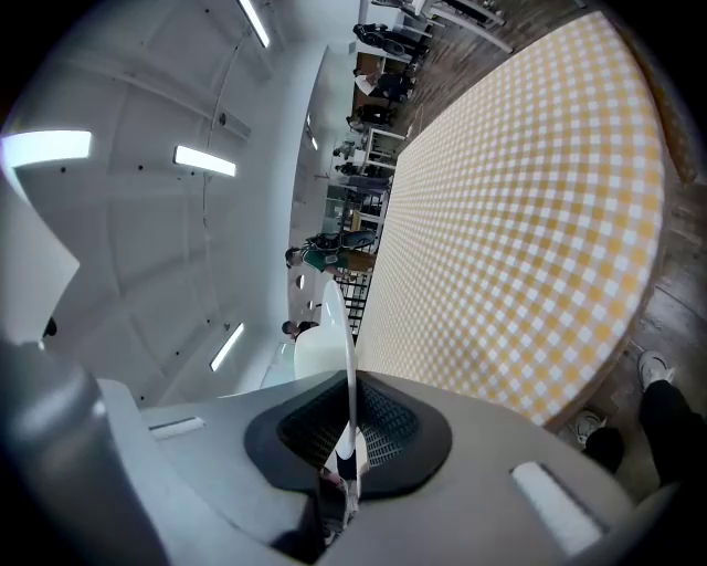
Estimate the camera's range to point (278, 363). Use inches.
Depth: 149.5 inches.

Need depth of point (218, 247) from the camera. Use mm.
Estimated at 2848 millimeters.

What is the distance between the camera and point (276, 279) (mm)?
Approximately 3907 millimeters.

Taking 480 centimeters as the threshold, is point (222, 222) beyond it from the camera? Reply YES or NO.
NO.

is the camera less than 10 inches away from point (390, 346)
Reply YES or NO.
NO.

